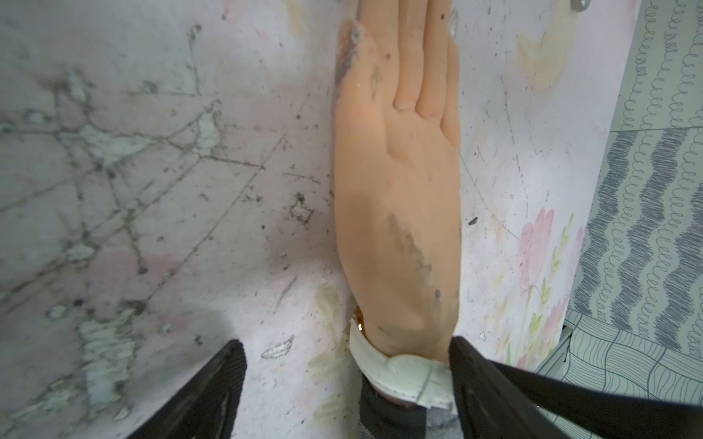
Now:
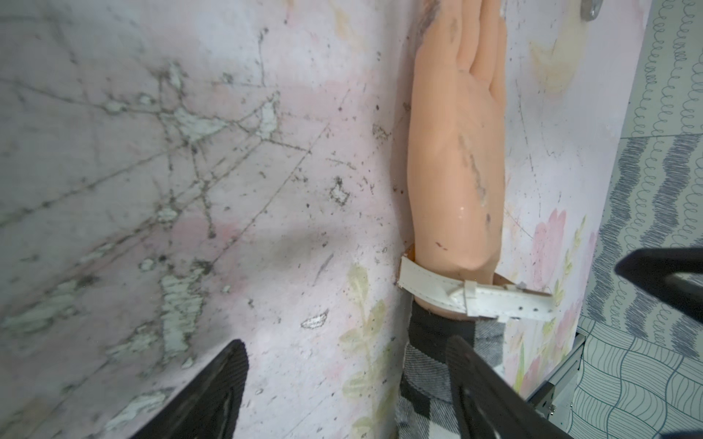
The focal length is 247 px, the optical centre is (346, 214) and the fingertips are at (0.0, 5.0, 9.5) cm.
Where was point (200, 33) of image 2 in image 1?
[109, 34]
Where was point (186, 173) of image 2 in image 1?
[102, 203]
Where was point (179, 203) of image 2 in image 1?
[95, 238]
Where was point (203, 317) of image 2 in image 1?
[138, 362]
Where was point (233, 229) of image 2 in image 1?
[170, 261]
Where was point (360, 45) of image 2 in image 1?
[321, 43]
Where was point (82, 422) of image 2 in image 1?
out of view
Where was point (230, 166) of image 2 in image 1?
[160, 190]
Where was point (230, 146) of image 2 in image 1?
[159, 167]
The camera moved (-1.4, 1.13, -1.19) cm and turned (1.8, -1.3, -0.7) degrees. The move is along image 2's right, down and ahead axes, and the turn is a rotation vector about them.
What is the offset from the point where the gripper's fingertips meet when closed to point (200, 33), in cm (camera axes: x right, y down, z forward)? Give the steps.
Match in image 1: (109, 34)
Lens distortion: small
Corrected for the turn = (109, 34) rotated by (-1.8, 1.3, 0.7) degrees = (127, 46)
Parallax in x = 127 − 200 = -73 px
Pixels from centre = 127 − 346 = -219 px
Depth = (focal length × move right − pixels from centre × move ahead) / parallax = (247 × (-1.4) − (-219) × (-1.19)) / (-73) = (-345.8 − 260.61) / (-73) = -606.41 / (-73) = 8.3 cm
Right of the camera ≈ -4.9 cm
Down from the camera ≈ -5.7 cm
From the fingertips = (right, down, depth) − fingertips = (-4.9, -5.7, 8.3) − (0.0, 5.0, 9.5) = (-4.9, -10.7, -1.2) cm
Between the fingers? no
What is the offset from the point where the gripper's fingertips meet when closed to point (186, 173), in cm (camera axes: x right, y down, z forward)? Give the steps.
Match in image 1: (102, 203)
Lens distortion: small
Corrected for the turn = (102, 203) rotated by (-1.8, 1.3, 0.7) degrees = (113, 208)
Parallax in x = 113 − 186 = -73 px
Pixels from centre = 113 − 346 = -233 px
Depth = (focal length × move right − pixels from centre × move ahead) / parallax = (247 × (-1.4) − (-233) × (-1.19)) / (-73) = (-345.8 − 277.27) / (-73) = -623.07 / (-73) = 8.5 cm
Right of the camera = (x − centre x) × depth / focal length = (186 − 346) × 8.5 / 247 = -5.5 cm
Down from the camera = (y − centre y) × depth / focal length = (173 − 214) × 8.5 / 247 = -1.4 cm
From the fingertips = (right, down, depth) − fingertips = (-5.5, -1.4, 8.5) − (0.0, 5.0, 9.5) = (-5.5, -6.4, -1.0) cm
Between the fingers? no
